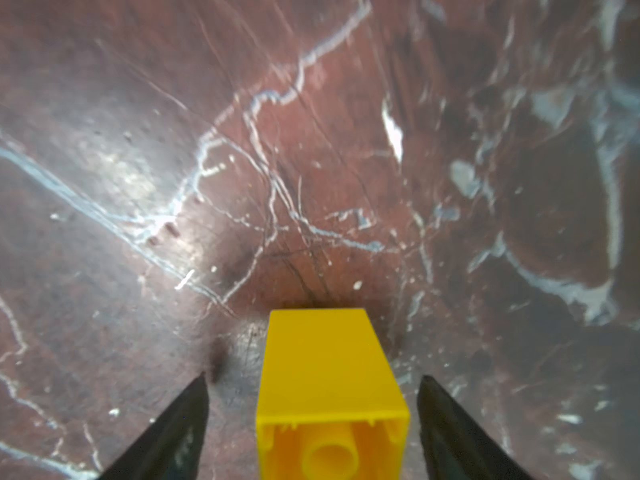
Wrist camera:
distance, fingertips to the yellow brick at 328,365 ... 1.3 in
